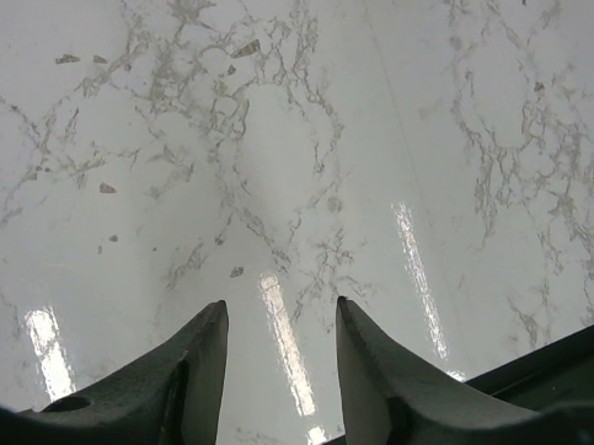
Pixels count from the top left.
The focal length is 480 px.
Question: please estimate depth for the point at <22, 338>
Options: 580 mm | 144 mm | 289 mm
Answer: 289 mm

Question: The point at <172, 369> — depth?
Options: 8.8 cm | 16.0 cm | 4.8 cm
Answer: 8.8 cm

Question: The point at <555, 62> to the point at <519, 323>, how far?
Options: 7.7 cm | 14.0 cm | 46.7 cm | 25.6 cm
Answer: 25.6 cm

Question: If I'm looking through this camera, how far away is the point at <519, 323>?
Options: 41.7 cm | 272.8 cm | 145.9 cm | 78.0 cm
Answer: 41.7 cm

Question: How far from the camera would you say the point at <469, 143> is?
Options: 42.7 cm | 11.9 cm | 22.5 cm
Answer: 42.7 cm

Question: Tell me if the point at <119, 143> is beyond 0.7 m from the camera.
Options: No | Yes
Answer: No

